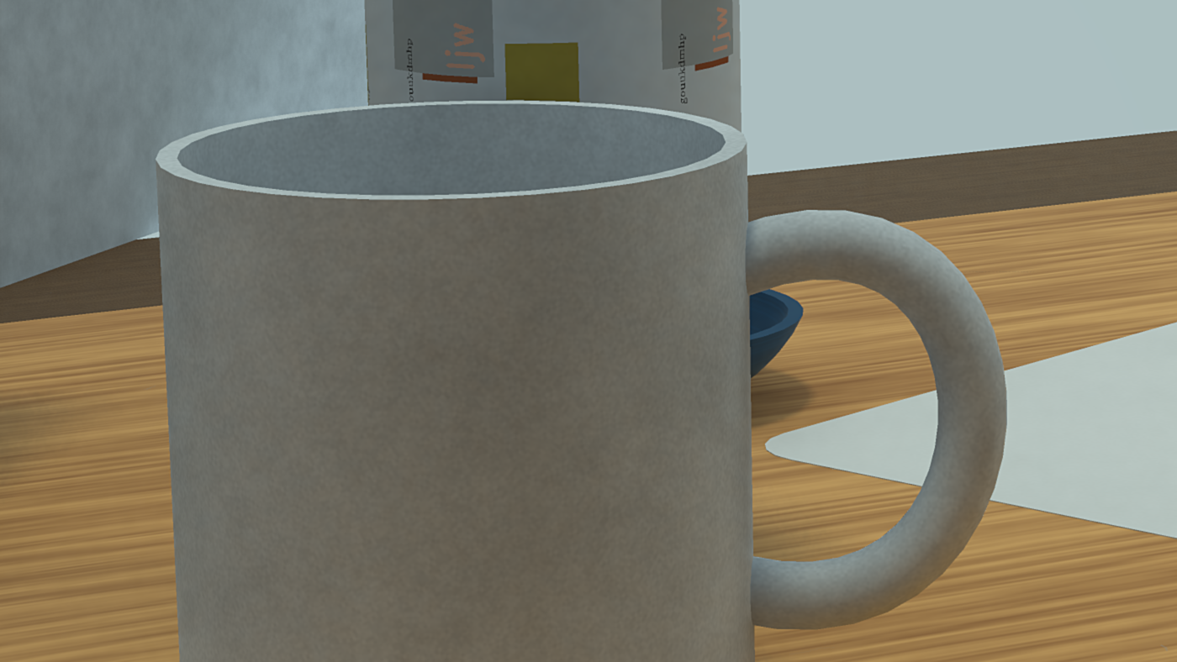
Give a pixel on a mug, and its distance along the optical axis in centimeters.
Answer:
[513, 388], 52.0 centimeters

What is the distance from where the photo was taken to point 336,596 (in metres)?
0.53

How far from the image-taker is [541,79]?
59.8cm

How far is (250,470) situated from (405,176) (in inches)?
3.04

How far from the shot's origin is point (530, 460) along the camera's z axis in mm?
522

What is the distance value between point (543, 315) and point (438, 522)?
31mm

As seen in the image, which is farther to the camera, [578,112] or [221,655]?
[578,112]

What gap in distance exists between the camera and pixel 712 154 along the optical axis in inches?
22.27

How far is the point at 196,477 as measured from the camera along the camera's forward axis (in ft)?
1.78

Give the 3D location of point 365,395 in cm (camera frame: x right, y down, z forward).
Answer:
(-3.0, 0.9, 52.1)

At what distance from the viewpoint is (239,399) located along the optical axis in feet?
1.74

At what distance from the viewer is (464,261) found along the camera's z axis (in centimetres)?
51.5

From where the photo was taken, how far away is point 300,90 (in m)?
5.69

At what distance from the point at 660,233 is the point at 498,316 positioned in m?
0.03

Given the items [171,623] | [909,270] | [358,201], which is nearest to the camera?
[358,201]

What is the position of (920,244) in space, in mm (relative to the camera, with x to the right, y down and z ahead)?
(47, -12, 552)

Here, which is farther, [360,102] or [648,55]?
[360,102]

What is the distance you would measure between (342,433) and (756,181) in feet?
16.77
